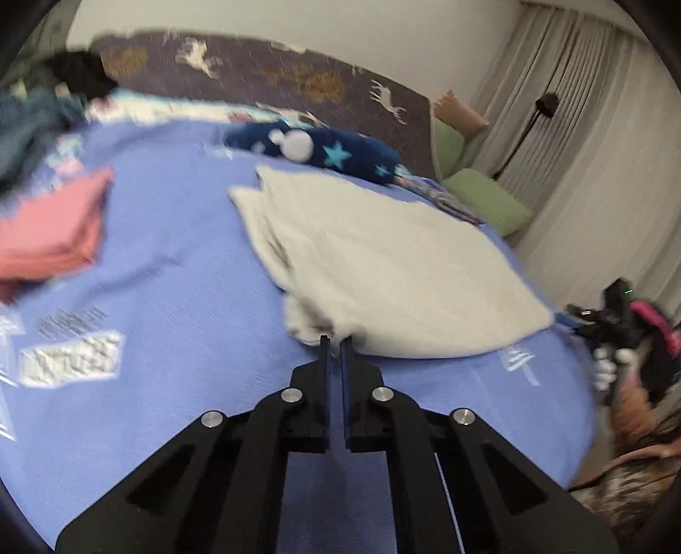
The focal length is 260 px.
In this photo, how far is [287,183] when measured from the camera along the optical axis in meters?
0.288

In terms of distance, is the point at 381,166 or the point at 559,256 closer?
the point at 381,166

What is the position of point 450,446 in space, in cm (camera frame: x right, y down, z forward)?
(3.3, 5.0, 6.0)

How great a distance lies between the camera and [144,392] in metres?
0.103

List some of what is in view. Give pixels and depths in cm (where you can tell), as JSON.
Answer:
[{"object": "blue bedspread", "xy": [170, 298], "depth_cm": 15.2}, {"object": "cream cloth", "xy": [383, 264], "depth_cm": 22.8}, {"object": "navy star-patterned roll", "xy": [324, 149], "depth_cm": 46.0}, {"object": "folded pink garment", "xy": [55, 235]}]

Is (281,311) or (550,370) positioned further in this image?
(550,370)

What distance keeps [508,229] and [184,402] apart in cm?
142.0

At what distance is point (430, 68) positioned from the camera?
1.177 meters

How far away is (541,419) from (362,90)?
1.399 meters

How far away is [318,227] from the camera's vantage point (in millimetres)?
234

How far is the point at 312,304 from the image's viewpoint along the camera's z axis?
0.153 meters

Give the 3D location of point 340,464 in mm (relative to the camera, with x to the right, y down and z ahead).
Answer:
(1, 95, 109)

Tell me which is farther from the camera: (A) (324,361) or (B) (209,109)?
(B) (209,109)

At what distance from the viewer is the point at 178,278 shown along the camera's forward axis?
0.542ft

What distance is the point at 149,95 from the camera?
59.5 centimetres

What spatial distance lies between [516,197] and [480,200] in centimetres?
29.6

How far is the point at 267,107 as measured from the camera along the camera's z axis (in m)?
0.809

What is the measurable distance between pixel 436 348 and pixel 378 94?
1.369m
